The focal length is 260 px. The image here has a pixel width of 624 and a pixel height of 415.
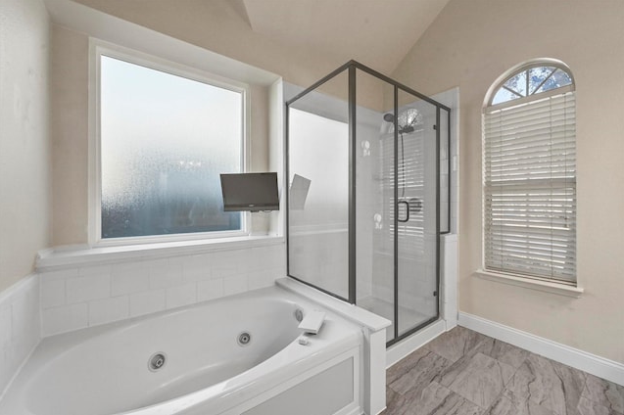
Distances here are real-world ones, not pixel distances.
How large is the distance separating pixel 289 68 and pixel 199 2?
0.81 metres

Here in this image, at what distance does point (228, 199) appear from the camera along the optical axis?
217 centimetres

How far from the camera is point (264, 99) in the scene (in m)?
2.49

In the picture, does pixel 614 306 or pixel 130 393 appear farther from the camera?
pixel 614 306

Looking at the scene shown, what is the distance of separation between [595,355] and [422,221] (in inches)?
57.0

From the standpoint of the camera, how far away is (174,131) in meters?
2.09

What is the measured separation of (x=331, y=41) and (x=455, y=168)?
1703 mm

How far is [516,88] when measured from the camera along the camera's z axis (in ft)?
7.45

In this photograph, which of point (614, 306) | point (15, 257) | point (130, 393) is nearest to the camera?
point (15, 257)

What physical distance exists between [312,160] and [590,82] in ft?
6.65

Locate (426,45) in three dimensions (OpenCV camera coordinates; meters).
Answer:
(1.23, -1.74, 2.83)

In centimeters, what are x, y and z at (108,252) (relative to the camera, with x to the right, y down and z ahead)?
(-126, 28, 163)

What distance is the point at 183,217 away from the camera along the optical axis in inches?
83.6

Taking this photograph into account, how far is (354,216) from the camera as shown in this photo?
1.78 m

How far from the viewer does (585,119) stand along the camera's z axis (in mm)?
1867

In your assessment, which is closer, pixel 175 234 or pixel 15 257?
pixel 15 257

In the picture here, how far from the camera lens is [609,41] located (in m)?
1.77

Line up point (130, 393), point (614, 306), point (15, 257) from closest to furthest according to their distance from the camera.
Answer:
point (15, 257), point (130, 393), point (614, 306)

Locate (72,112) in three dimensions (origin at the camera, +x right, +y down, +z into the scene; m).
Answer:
(-1.51, -0.60, 1.65)

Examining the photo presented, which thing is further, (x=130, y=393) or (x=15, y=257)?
(x=130, y=393)

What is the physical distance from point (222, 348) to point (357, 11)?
2975mm

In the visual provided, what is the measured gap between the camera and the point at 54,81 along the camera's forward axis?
160cm

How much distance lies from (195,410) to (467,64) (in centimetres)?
323
